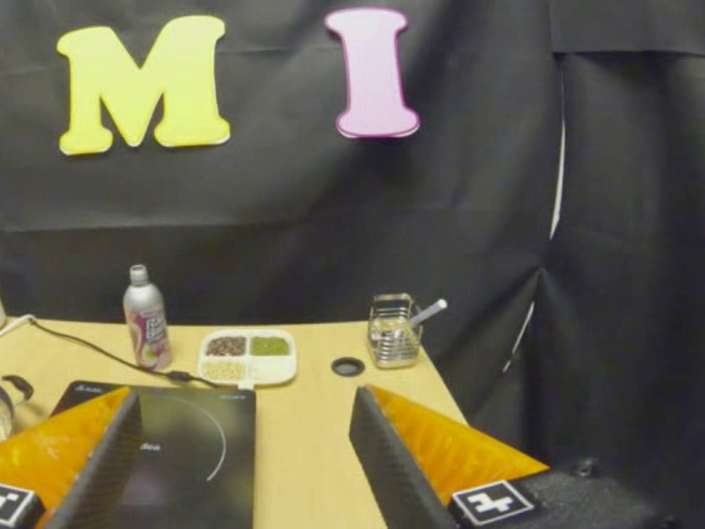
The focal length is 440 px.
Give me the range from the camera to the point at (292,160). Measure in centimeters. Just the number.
68.7
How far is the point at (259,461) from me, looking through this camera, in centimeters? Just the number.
43.6
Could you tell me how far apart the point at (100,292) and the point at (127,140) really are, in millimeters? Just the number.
327
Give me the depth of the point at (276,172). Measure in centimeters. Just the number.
68.8
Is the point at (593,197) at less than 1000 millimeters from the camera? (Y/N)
Y
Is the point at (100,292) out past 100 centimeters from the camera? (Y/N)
N
